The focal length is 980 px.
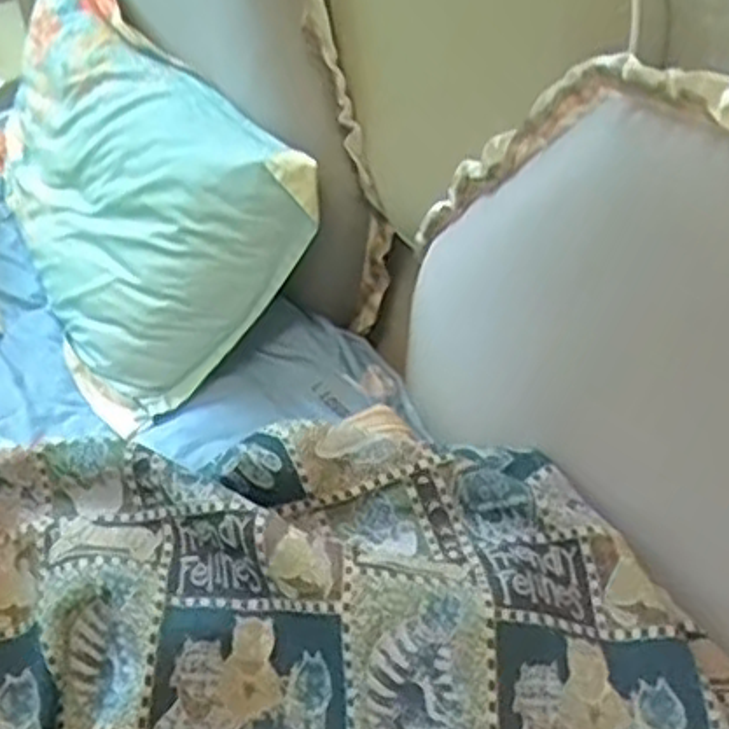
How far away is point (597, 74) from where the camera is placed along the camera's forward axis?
0.75 metres

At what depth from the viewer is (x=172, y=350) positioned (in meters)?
1.15

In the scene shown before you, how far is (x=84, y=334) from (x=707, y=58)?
76.2cm

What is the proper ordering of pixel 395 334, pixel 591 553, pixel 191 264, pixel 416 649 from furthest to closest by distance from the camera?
pixel 395 334 → pixel 191 264 → pixel 591 553 → pixel 416 649

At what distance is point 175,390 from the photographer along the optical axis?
1159 mm

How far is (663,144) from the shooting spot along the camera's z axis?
713mm

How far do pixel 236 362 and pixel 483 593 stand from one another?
51.4cm

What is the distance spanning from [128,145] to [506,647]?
75.5cm

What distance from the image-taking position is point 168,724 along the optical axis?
77.1 cm

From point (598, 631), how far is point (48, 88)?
40.36 inches

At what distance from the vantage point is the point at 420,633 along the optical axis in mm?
757

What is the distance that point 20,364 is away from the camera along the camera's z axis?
121.1 centimetres

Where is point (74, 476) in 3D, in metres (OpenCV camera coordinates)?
(-0.268, 0.103, 0.897)

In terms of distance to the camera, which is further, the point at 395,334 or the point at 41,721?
the point at 395,334

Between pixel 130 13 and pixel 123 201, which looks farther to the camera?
pixel 130 13

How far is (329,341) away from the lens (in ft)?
3.94

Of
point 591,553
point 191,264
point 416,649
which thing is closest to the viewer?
point 416,649

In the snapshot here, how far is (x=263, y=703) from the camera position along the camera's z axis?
79.5 cm

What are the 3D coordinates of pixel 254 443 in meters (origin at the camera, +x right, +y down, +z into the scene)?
(-0.106, 0.075, 0.934)

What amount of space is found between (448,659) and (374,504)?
182 mm

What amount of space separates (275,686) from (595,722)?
25.5cm

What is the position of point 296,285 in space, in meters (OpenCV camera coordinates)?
(-0.088, -0.102, 1.261)
